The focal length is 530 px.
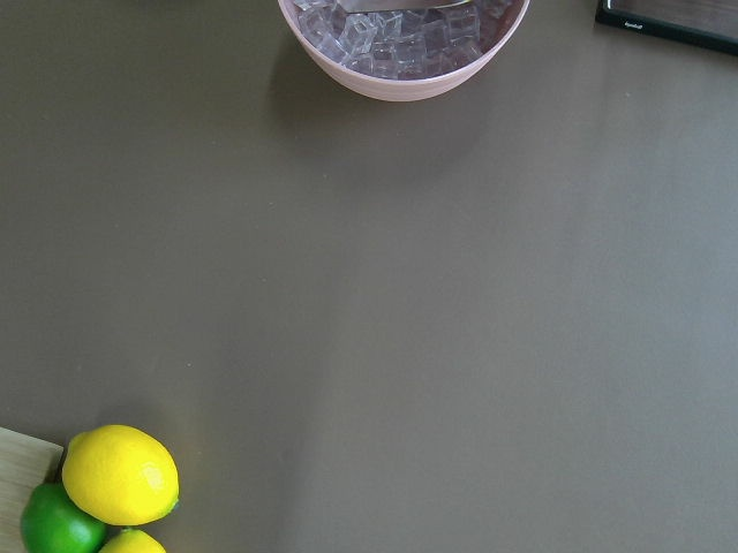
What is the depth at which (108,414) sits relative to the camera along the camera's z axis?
444 millimetres

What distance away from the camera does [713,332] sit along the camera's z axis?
0.45 meters

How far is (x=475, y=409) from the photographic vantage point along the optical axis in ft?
1.46

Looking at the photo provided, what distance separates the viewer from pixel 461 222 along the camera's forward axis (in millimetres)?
468

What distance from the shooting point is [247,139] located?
0.48 m

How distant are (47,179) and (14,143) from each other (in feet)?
0.16

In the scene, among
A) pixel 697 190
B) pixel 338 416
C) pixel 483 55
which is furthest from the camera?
pixel 697 190

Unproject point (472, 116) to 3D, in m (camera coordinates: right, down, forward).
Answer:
(0.092, -0.143, 0.483)

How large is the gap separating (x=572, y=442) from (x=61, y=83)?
0.55 metres

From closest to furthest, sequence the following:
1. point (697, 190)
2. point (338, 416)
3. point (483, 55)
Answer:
1. point (483, 55)
2. point (338, 416)
3. point (697, 190)

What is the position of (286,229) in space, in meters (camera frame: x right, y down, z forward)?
(-0.074, -0.039, 0.467)

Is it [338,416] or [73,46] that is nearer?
[338,416]

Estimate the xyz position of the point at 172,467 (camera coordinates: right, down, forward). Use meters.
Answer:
(-0.153, 0.149, 0.412)

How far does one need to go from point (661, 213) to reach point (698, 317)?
9.5cm

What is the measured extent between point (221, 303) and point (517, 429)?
270mm

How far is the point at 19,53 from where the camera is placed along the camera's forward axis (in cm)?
49.3

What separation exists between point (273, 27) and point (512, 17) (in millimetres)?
221

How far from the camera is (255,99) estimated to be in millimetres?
486

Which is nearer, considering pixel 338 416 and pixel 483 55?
pixel 483 55

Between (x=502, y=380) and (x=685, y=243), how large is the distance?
7.97 inches

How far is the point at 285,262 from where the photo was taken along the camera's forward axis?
1.519 feet

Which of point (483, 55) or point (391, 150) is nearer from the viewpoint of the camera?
point (483, 55)

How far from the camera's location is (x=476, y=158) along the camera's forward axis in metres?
0.48
